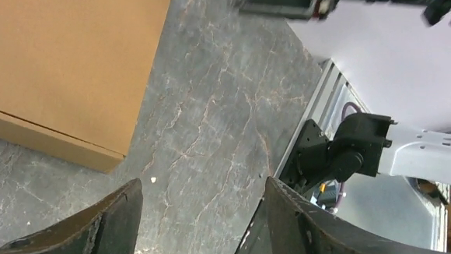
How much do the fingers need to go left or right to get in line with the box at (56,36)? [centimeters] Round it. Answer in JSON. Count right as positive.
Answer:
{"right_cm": -13}
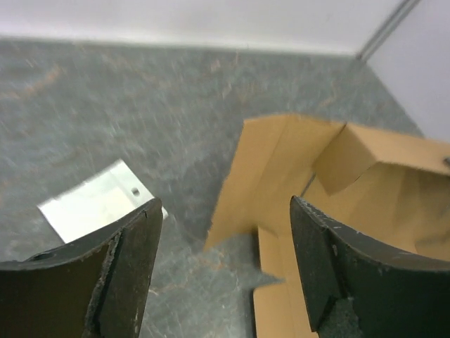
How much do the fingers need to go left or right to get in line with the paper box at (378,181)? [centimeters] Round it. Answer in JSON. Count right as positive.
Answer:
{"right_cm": 18}
